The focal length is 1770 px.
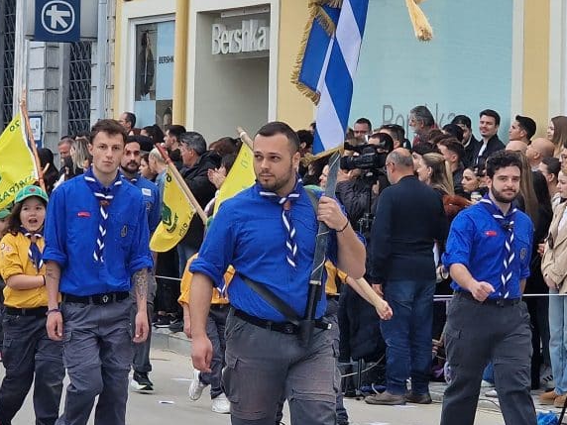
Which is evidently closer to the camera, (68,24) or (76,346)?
(76,346)

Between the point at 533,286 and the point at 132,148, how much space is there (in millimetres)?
3527

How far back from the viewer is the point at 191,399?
1376 centimetres

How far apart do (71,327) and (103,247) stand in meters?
0.47

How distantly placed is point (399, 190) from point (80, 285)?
14.7ft

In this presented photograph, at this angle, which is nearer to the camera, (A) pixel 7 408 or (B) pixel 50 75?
(A) pixel 7 408

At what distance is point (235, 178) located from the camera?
527 inches

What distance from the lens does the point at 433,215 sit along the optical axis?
1366cm

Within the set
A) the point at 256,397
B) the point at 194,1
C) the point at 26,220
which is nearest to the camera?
the point at 256,397

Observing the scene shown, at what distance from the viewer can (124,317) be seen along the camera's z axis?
9746 mm

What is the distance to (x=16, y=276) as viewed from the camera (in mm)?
11184

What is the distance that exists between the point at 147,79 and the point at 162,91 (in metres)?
0.54

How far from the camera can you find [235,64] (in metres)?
24.0

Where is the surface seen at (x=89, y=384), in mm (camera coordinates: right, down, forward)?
(-1034, 920, 9495)

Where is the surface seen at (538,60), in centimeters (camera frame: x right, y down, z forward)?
(253, -150, 1755)

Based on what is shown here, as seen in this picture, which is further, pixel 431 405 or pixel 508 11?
pixel 508 11

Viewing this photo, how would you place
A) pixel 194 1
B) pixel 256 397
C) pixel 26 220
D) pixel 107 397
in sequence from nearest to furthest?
pixel 256 397 < pixel 107 397 < pixel 26 220 < pixel 194 1

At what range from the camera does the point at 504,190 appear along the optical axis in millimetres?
10125

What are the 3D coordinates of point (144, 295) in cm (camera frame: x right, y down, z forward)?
(-79, 47, 1009)

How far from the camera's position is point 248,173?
525 inches

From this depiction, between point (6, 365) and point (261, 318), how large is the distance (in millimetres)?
3504

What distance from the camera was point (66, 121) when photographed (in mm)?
26995

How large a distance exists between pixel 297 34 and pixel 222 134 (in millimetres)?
3147
